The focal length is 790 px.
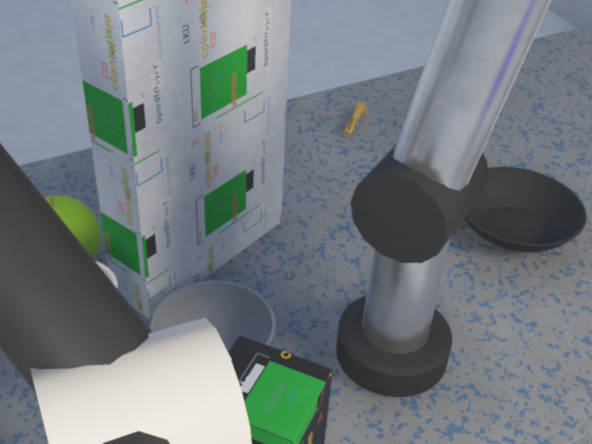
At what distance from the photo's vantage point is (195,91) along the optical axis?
635 mm

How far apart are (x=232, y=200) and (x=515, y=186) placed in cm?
33.2

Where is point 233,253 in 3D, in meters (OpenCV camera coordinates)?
(-0.062, 0.031, 0.789)

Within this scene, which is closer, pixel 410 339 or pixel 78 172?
pixel 410 339

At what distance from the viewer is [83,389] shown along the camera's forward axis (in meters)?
0.273

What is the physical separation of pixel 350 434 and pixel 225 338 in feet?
0.470

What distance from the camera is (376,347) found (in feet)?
2.170

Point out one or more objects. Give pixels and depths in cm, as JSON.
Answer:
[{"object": "bowl", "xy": [526, 211], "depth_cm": 86.7}, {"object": "bolt", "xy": [355, 118], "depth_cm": 98.7}]

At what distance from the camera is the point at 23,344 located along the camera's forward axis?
0.935 ft

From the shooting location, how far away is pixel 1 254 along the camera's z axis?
288mm

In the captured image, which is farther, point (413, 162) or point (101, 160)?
point (101, 160)

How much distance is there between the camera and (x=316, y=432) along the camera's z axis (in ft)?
1.783

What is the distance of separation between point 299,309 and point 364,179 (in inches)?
8.67

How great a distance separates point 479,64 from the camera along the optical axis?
18.81 inches

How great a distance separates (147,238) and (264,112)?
0.525 feet

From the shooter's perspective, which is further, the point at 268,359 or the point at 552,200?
the point at 552,200

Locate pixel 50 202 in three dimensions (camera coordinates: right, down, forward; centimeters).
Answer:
(-22.6, -1.8, 73.3)

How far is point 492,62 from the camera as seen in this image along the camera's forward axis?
477 mm
